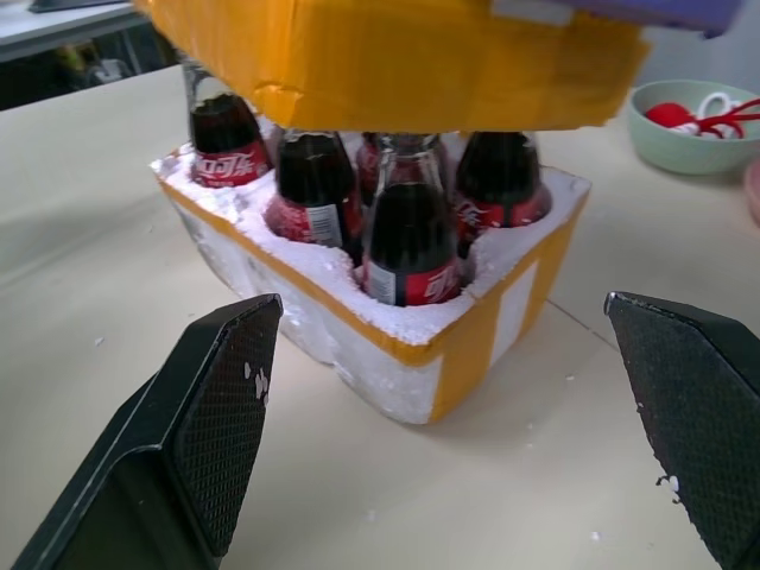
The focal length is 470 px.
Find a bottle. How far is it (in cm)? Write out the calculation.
Position in the image: (410, 234)
Opposite edges: (368, 220), (451, 220)
Size in the image = 451 - 368 = 83 px
Real size ≈ 3.8 cm
Depth = focal length × real size / size in the image = 470 × 3.8 / 83 = 21.5 cm
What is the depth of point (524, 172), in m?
0.25
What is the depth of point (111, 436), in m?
0.06
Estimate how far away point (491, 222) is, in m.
0.26
